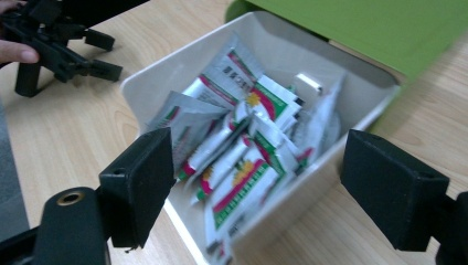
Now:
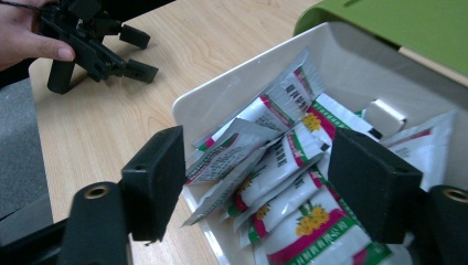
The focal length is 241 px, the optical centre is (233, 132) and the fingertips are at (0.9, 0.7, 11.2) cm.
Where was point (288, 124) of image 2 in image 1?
[232, 102]
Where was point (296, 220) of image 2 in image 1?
[233, 175]
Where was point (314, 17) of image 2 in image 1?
[241, 8]
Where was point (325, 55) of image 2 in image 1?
[256, 41]
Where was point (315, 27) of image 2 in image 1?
[241, 16]
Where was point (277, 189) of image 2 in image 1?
[217, 152]
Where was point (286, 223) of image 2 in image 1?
[226, 180]
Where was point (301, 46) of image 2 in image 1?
[232, 33]
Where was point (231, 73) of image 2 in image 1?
[172, 57]
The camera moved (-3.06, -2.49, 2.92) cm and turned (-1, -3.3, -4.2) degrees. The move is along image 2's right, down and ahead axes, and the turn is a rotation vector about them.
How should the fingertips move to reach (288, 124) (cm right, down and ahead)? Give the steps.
In image 1: (232, 102)
Lens distortion: small
Without the rotation = (232, 102) rotated by (1, 3.3, 4.2) degrees = (248, 98)
Parallax in x = 248 - 288 = -40 px
Pixels from centre = 248 - 233 = 15 px
Depth = (focal length * move right - pixels from centre * move ahead) / parallax = (241 * (-3.06) - 15 * 2.92) / (-40) = (-737.46 - 43.8) / (-40) = -781.26 / (-40) = 19.5 cm
Right of the camera = (x - centre x) * depth / focal length = (288 - 233) * 19.5 / 241 = 4.5 cm
Down from the camera = (y - centre y) * depth / focal length = (124 - 132) * 19.5 / 241 = -0.6 cm
Offset = (right, down, depth) - fingertips = (4.5, -0.6, 19.5) - (0.9, 0.7, 11.2) = (3.6, -1.3, 8.3) cm
Is that point where the fingertips would close? no
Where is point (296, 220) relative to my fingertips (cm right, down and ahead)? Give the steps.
In image 1: (233, 175)
Lens distortion: small
Without the rotation = (233, 175) rotated by (1, 3.3, 4.2) degrees = (244, 171)
Parallax in x = 244 - 296 = -52 px
Pixels from centre = 244 - 233 = 11 px
Depth = (focal length * move right - pixels from centre * move ahead) / parallax = (241 * (-3.06) - 11 * 2.92) / (-52) = (-737.46 - 32.12) / (-52) = -769.58 / (-52) = 14.8 cm
Right of the camera = (x - centre x) * depth / focal length = (296 - 233) * 14.8 / 241 = 3.9 cm
Down from the camera = (y - centre y) * depth / focal length = (220 - 132) * 14.8 / 241 = 5.4 cm
Offset = (right, down, depth) - fingertips = (3.9, 5.4, 14.8) - (0.9, 0.7, 11.2) = (3.0, 4.7, 3.6) cm
Is that point where the fingertips would close? no
